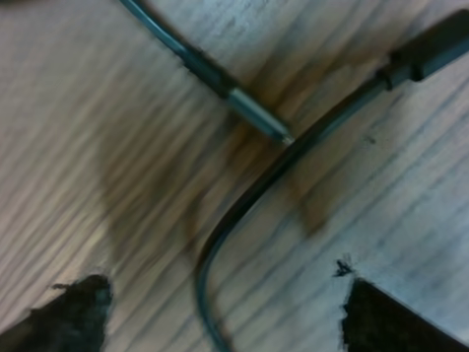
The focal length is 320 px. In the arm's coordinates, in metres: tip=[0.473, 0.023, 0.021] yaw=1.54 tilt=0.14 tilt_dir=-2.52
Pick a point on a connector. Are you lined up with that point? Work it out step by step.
Connector: at (463, 31)
Spot straight below the gripper: (237, 247)
Offset right in the image ~ 0.062 m
Offset up in the image ~ 0.074 m
Image right, in the arm's axes = (cos(yaw), sin(yaw)) = (cos(1.54), sin(1.54)) = (0.031, 1.000)
Image up, in the arm's axes = (-sin(yaw), cos(yaw)) = (-1.000, 0.031)
Move = offset right * image right + offset up * image up = 0.062 * (0.031, 1.000) + 0.074 * (-1.000, 0.031) = (-0.072, 0.064) m
Goal = tip + move = (0.473, 0.023) + (-0.072, 0.064) = (0.401, 0.087) m
Length of the move = sqrt((-0.072)**2 + 0.064**2) = 0.096 m
Lined up (within 0.02 m)? 0.096 >= 0.02, so no
